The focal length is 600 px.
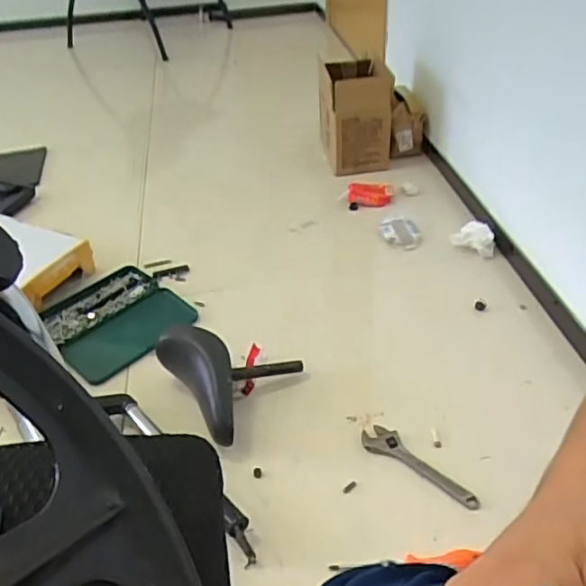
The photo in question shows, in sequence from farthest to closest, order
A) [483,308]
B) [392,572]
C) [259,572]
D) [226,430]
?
1. [483,308]
2. [226,430]
3. [259,572]
4. [392,572]

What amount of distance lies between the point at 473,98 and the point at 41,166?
51.09 inches

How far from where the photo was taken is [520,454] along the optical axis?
89.8cm

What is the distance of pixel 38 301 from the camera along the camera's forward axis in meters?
1.20

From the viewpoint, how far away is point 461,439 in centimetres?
93.3

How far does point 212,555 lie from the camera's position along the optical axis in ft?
1.18

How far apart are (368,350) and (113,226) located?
0.80 metres

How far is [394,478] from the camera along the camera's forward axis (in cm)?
88.3

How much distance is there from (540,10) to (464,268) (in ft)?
2.37

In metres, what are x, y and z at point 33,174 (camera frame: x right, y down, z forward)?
(-0.768, -0.351, 1.780)

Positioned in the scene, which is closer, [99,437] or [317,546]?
[99,437]

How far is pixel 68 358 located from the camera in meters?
1.09

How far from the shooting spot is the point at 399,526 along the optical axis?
81.7 cm

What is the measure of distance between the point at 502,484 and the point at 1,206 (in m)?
1.38

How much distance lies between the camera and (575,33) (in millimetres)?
646

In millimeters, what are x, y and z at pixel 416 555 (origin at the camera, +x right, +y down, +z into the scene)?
(160, 342, 782)

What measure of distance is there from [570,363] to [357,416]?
1.251 ft

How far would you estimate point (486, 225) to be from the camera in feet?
4.21

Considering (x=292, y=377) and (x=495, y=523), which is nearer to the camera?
(x=495, y=523)

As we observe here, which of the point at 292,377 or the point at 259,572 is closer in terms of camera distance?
the point at 259,572

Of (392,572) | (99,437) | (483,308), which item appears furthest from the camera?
(483,308)

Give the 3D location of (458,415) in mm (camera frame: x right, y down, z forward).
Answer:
(265, 196, 962)

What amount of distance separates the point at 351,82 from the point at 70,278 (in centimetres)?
84.9
